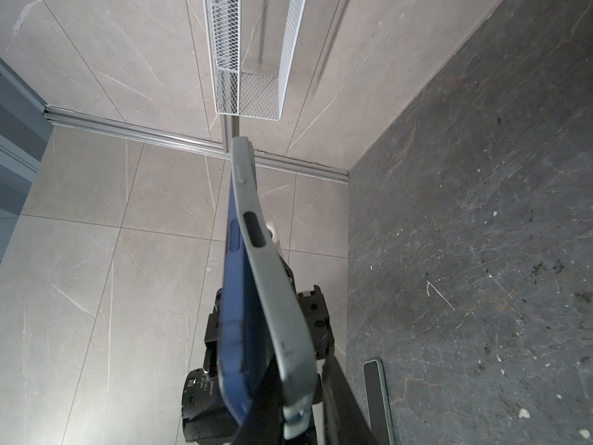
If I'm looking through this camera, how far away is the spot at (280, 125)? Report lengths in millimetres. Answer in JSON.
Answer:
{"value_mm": 729}
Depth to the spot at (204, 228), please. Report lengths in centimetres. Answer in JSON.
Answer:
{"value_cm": 79.1}
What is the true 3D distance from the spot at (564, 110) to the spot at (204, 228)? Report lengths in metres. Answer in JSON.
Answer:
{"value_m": 0.797}
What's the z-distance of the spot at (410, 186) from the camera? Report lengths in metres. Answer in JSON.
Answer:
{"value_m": 0.512}
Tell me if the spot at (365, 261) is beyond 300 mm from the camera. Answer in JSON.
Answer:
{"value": true}
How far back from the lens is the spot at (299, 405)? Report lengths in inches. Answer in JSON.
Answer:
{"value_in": 2.9}
